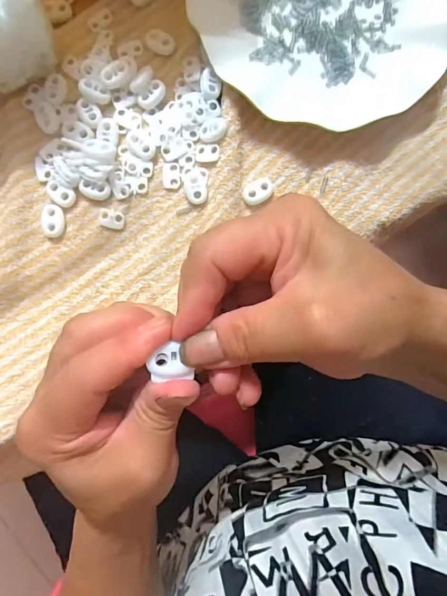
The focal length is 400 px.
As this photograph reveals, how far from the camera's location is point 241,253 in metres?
0.154

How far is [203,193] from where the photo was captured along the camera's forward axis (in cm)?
28.3

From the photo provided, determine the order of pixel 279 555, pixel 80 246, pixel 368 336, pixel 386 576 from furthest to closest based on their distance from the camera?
pixel 80 246 > pixel 279 555 > pixel 386 576 > pixel 368 336

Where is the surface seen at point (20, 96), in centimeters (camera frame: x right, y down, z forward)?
(-14.6, -14.5, 29.0)

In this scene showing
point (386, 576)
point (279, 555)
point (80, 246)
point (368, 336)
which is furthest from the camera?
point (80, 246)

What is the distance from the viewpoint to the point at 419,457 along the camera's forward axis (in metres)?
0.280

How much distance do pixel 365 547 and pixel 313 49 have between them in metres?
0.313

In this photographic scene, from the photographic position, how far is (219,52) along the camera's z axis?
27.7 centimetres

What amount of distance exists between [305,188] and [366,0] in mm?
147

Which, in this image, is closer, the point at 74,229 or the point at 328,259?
the point at 328,259

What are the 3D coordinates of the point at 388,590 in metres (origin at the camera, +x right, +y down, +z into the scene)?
(0.066, 0.118, 0.162)

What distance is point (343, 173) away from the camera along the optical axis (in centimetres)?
29.2

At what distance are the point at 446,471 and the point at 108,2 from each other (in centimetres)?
41.2

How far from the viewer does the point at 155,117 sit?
11.36 inches

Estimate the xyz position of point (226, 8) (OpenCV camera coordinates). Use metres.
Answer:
(0.002, -0.206, 0.286)

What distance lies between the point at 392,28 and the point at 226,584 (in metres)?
0.371

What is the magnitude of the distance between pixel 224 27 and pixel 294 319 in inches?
9.63

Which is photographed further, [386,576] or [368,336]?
[386,576]

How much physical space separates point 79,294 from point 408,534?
0.238 meters

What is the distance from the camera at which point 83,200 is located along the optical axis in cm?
28.6

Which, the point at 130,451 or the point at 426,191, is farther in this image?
the point at 426,191

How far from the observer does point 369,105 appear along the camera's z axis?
0.283 metres

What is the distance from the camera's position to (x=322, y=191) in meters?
0.291
